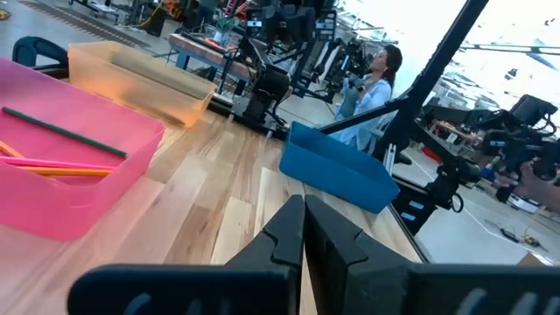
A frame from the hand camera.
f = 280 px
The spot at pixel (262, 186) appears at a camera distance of 49.6cm.
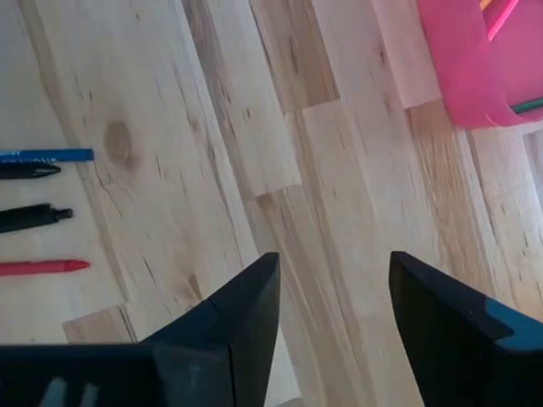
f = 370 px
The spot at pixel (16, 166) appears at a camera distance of 24.0cm.
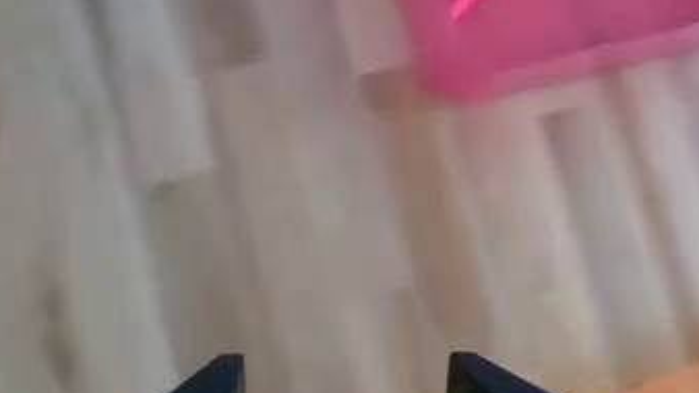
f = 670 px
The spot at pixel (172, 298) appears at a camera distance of 32.3cm.
